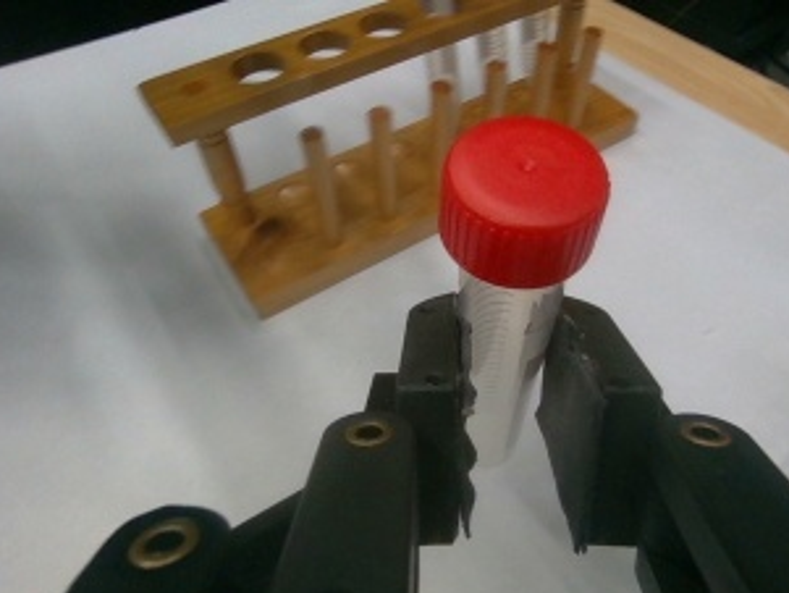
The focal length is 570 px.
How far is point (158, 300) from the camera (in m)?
0.264
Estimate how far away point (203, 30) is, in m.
0.415
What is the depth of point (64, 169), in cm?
32.1
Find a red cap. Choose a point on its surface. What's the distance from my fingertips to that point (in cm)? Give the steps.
Where the fingertips would meet: at (492, 347), depth ~ 11.2 cm
Red cap: at (522, 182), depth ~ 5.5 cm
Forward = object depth - fingertip depth = 5.5 - 11.2 = -5.7 cm
Right of the fingertips ~ -0.2 cm
Down from the fingertips ~ -1.9 cm
Total distance = sqrt(forward**2 + right**2 + down**2) = sqrt((-5.7)**2 + (-0.2)**2 + (-1.9)**2) = 6.0 cm
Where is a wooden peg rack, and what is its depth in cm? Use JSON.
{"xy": [302, 229], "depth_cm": 27.1}
